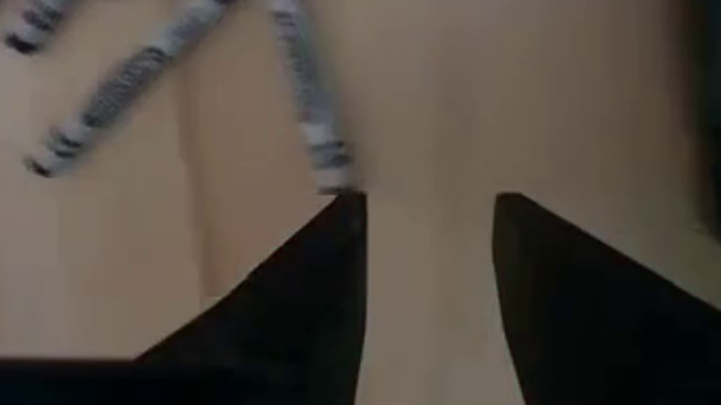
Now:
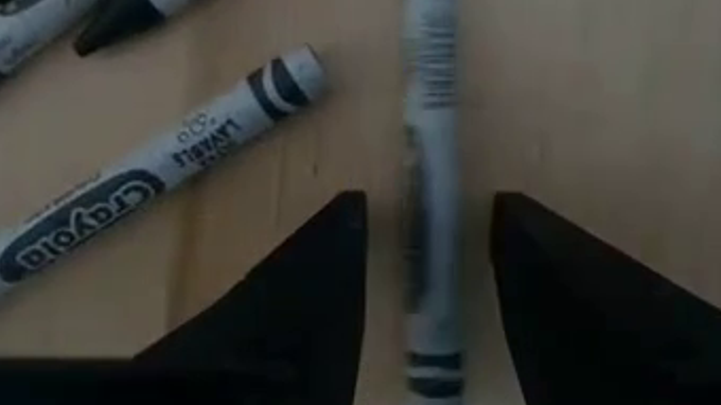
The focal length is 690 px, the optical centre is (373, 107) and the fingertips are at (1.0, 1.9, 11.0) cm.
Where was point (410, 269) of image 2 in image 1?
[303, 98]
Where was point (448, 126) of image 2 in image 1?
[302, 8]
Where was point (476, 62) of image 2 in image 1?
out of view
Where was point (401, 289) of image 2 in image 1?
[296, 110]
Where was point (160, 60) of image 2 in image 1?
out of view
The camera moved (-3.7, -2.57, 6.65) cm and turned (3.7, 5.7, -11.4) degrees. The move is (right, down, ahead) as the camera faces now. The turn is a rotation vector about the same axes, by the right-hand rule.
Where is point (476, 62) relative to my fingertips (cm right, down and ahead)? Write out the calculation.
In image 1: out of view, so can't triangulate
Depth by eye ≈ 10.8 cm
Right of the camera = (x − centre x) × depth ÷ focal length = (476 − 373) × 10.8 ÷ 690 = 1.6 cm
Down from the camera = (y − centre y) × depth ÷ focal length = (62 − 107) × 10.8 ÷ 690 = -0.7 cm
Offset = (right, down, depth) − fingertips = (1.6, -0.7, 10.8) − (1.0, 1.9, 11.0) = (0.6, -2.6, -0.2) cm
Is that point where the fingertips would close? no
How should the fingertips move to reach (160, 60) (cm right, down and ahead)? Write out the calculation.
In image 1: out of view, so can't triangulate
Depth by eye ≈ 11.0 cm
Right of the camera = (x − centre x) × depth ÷ focal length = (160 − 373) × 11.0 ÷ 690 = -3.4 cm
Down from the camera = (y − centre y) × depth ÷ focal length = (60 − 107) × 11.0 ÷ 690 = -0.7 cm
Offset = (right, down, depth) − fingertips = (-3.4, -0.7, 11.0) − (1.0, 1.9, 11.0) = (-4.4, -2.6, 0.0) cm
Is that point where the fingertips would close? no
